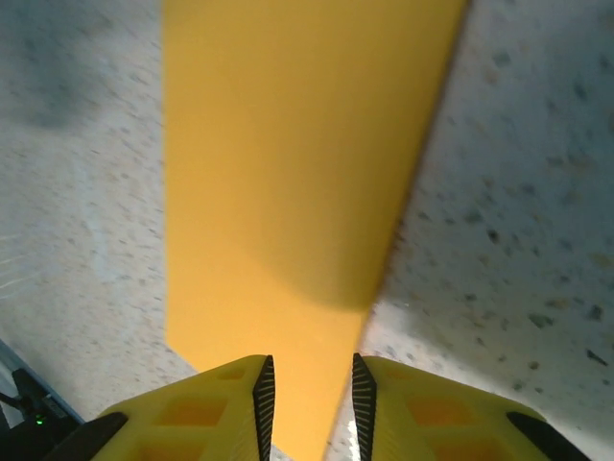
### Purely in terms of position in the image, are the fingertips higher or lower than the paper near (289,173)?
lower

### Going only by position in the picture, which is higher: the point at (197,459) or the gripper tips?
the gripper tips

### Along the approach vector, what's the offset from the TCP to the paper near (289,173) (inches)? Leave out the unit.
1.5

